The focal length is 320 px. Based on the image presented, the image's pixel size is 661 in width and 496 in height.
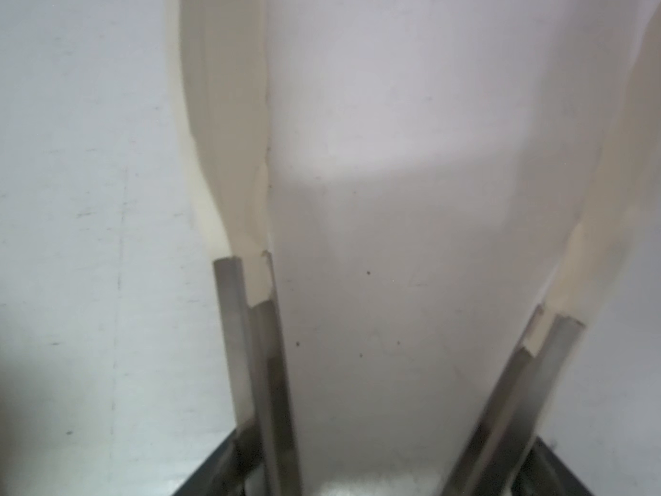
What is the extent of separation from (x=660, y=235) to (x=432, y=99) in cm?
7.5

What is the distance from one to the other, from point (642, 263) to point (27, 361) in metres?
0.181

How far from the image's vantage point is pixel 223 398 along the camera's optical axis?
10.0 centimetres

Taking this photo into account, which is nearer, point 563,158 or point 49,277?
point 563,158

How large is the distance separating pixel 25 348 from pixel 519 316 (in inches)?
5.68

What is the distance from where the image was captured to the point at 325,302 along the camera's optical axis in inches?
3.74

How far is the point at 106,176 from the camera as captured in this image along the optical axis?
0.339 feet

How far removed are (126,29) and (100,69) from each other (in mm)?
13

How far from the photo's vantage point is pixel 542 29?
0.084 metres

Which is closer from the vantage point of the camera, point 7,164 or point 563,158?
point 563,158

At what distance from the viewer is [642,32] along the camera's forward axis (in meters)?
0.080

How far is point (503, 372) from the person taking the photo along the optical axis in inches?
3.45

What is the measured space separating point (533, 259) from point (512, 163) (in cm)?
2.6

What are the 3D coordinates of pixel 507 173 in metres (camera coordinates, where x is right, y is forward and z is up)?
(0.051, 0.086, 0.020)

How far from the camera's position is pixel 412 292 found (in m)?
0.091

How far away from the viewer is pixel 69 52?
105 mm

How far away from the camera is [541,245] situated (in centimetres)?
8.5

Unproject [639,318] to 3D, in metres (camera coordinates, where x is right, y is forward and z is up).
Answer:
(0.090, 0.081, -0.019)

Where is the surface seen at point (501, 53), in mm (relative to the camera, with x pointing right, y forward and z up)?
(49, 86, 51)

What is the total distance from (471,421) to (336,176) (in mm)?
77
